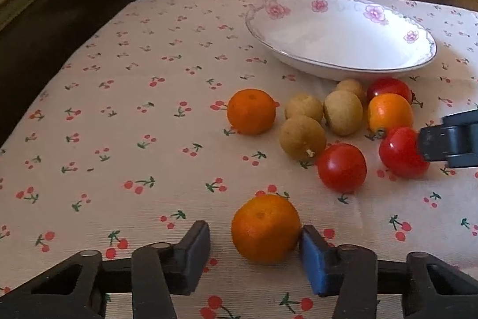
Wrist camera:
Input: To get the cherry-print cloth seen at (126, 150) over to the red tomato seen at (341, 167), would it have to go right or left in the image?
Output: Right
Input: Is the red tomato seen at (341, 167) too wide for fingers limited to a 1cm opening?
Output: Yes
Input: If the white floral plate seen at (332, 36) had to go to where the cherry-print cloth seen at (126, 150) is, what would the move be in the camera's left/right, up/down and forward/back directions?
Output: Left 16.9cm, down 12.3cm, back 11.3cm
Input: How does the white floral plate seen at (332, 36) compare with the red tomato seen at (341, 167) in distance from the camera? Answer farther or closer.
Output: Farther
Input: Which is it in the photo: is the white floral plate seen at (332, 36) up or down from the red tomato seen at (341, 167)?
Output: Up
